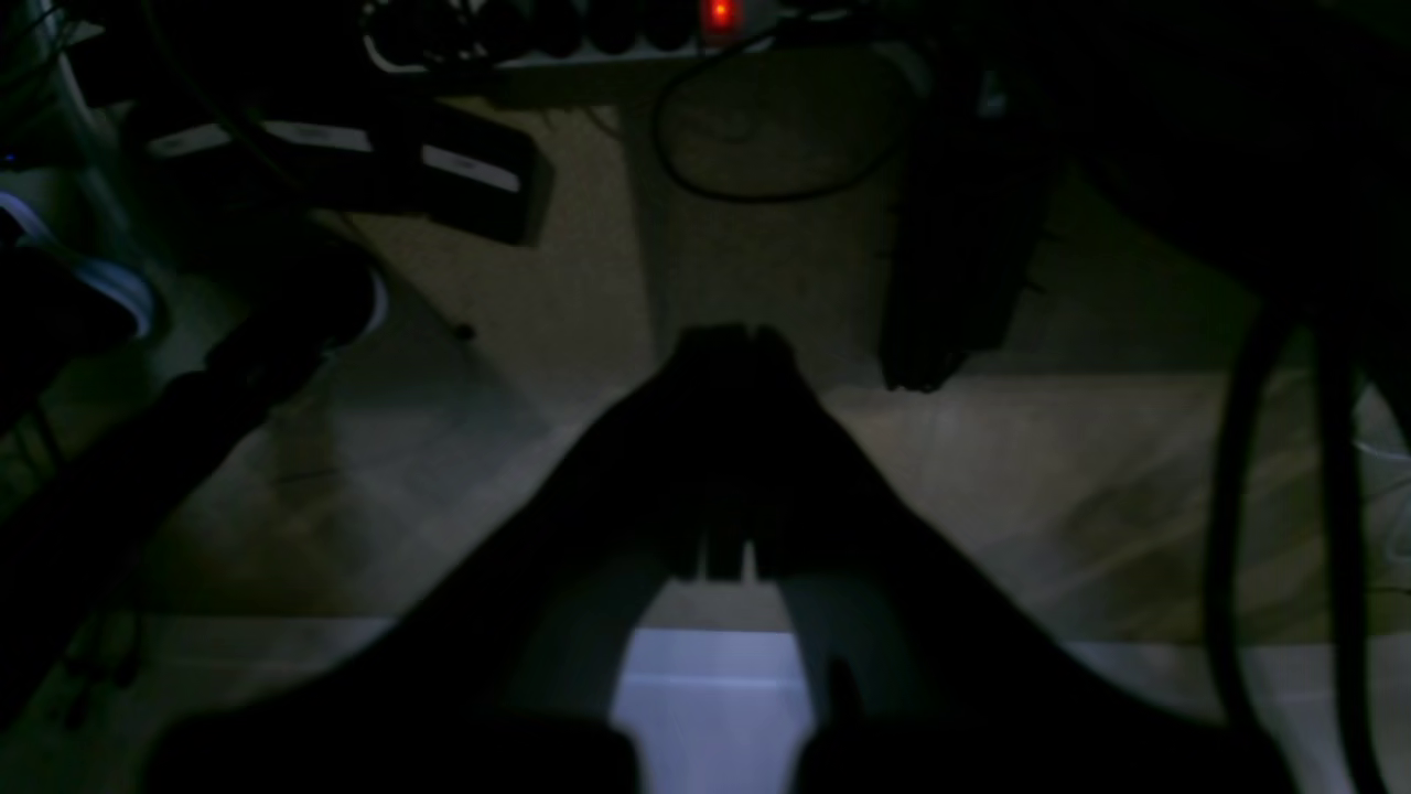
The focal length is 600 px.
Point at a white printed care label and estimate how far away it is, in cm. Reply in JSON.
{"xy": [438, 158], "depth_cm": 58.6}
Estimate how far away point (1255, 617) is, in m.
0.98
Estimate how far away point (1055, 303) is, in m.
0.66
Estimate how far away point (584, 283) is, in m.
0.70
